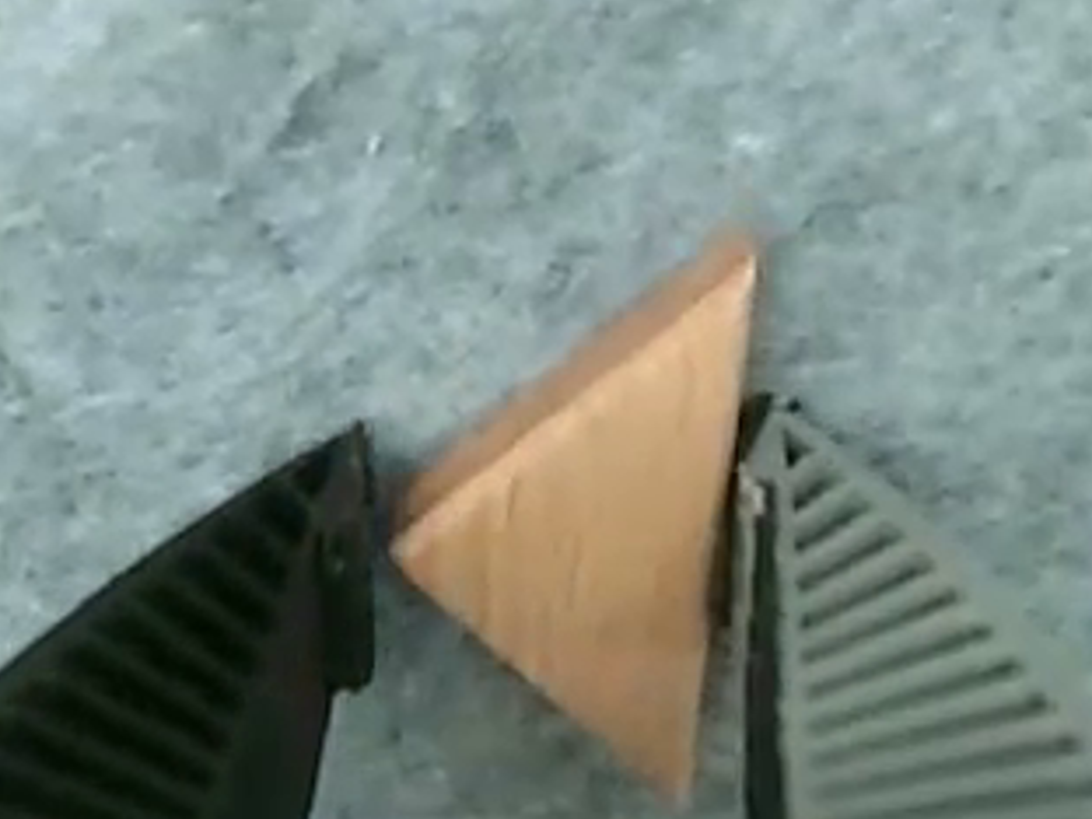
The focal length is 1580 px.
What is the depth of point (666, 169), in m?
0.11
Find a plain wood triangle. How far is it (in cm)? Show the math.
Position in the image: (565, 519)
Endpoints: (420, 478), (718, 516)
Apparent size = √((718 - 420)² + (516 - 478)²) = 300 px
Actual size ≈ 2.2 cm
Distance = focal length × actual size / apparent size = 1580 × 2.2 / 300 = 11.6 cm
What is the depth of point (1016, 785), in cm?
8.5
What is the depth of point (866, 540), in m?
0.10
